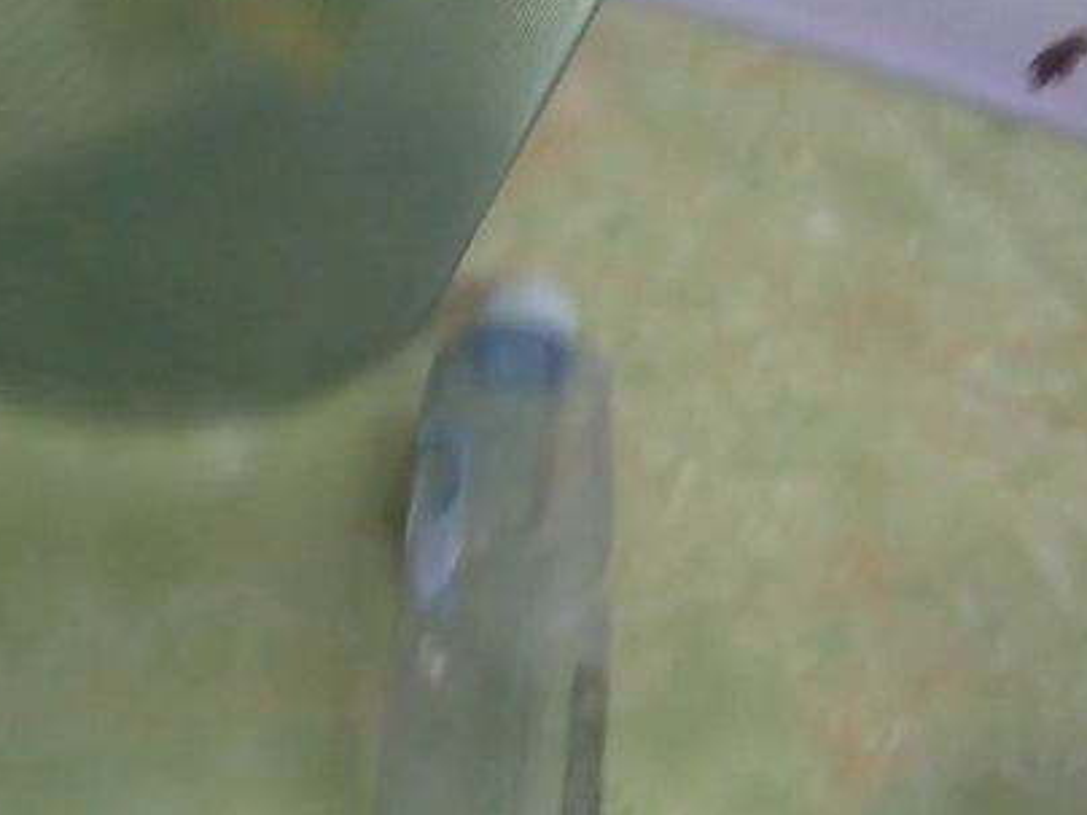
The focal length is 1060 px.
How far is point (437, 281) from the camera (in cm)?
31.4
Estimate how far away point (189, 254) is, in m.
0.235
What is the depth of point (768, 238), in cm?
45.0
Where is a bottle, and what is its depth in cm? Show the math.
Position in the image: (499, 689)
Opposite edges: (404, 592), (606, 605)
Size in pixels = sqrt((606 - 404)^2 + (605 - 592)^2) = 202 px
True size: about 5.1 cm
Distance from the camera = focal length * true size / size in pixels = 1060 * 5.1 / 202 = 26.8 cm
